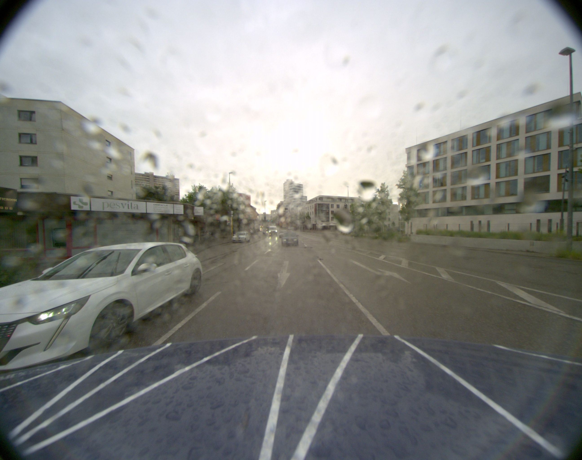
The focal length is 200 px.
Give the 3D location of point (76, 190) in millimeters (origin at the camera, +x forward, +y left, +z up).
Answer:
(27086, 28612, 5501)

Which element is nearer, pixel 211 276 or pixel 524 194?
pixel 211 276

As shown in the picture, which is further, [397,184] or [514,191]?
[514,191]

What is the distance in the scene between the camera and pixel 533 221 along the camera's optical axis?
32792 millimetres

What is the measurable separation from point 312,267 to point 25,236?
17.9 meters

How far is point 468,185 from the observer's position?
38906mm

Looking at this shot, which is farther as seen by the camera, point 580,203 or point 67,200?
point 580,203

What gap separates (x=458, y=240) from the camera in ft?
49.5

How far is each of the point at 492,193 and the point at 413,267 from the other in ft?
138

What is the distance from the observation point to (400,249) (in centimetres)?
1516

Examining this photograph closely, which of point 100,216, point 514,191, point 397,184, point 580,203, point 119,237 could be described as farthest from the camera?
point 514,191

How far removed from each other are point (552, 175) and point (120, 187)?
69.4 meters

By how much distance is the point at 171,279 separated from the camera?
4.42 meters

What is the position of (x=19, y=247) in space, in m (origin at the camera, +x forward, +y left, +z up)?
(12.64, 16.87, -0.93)

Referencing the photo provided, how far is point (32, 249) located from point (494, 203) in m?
57.1

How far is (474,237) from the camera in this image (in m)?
14.4

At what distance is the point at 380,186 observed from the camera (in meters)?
27.3

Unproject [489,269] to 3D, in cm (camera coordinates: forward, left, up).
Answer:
(780, -754, -144)

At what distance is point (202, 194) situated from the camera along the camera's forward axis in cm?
4057

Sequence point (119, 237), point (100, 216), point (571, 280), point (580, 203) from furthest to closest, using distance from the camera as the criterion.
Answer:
point (580, 203)
point (119, 237)
point (100, 216)
point (571, 280)

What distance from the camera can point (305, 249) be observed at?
17.5 metres

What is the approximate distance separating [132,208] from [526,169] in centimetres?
5326

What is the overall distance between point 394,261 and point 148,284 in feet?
32.9
